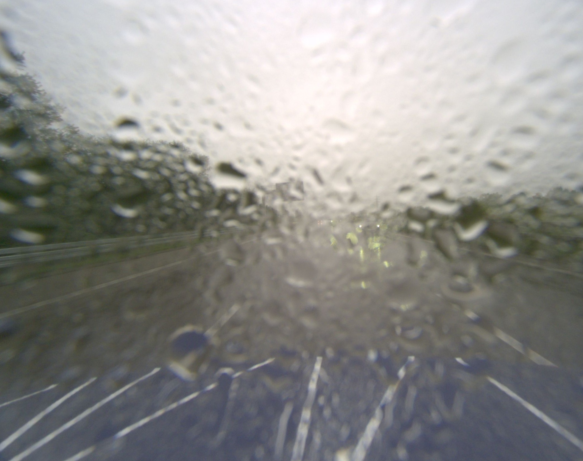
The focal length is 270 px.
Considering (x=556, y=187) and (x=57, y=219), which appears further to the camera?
(x=556, y=187)

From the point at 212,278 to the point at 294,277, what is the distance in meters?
2.62

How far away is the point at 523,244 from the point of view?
28.9 feet

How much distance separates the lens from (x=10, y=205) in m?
15.1

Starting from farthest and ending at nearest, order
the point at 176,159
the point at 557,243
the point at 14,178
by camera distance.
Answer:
the point at 176,159 → the point at 14,178 → the point at 557,243

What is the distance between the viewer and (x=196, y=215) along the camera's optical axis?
4460 centimetres

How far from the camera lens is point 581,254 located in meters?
6.61

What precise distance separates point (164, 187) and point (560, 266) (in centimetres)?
4397

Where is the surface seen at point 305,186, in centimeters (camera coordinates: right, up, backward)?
(303, 878, -5394)

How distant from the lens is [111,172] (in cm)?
3125

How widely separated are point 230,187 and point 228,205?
4.34 meters

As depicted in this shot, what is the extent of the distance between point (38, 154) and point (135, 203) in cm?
1605

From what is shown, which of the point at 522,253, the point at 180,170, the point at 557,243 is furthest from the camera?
the point at 180,170

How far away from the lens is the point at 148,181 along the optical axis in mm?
31678

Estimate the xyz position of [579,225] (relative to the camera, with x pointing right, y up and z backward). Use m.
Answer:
(9.36, 0.16, -7.80)

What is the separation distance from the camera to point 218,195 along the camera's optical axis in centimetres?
4953

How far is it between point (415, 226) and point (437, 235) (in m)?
4.12

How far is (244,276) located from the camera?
320 inches

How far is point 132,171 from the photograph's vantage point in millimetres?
32270

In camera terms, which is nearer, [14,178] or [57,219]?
[57,219]

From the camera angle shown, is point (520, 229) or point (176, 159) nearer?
point (520, 229)

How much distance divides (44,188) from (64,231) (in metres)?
2.34

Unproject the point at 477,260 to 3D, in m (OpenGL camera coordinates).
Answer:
(8.94, -1.45, -12.08)
